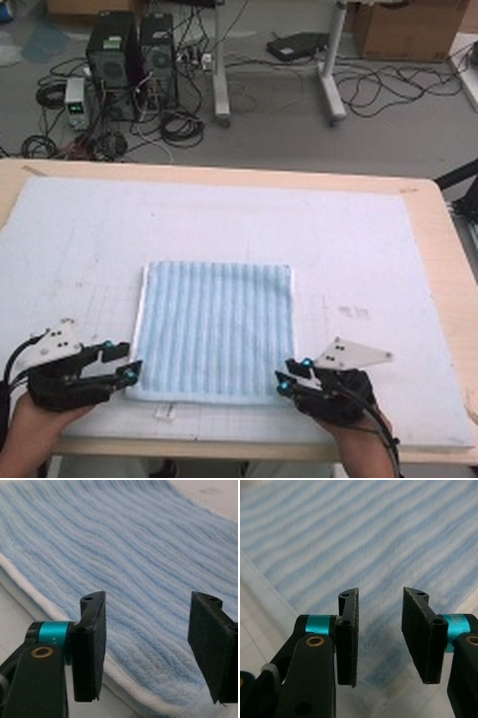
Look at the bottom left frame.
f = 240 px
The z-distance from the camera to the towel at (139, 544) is 23.5 cm.
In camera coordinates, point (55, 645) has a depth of 7.0 cm.
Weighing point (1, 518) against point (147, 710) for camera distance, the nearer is point (147, 710).
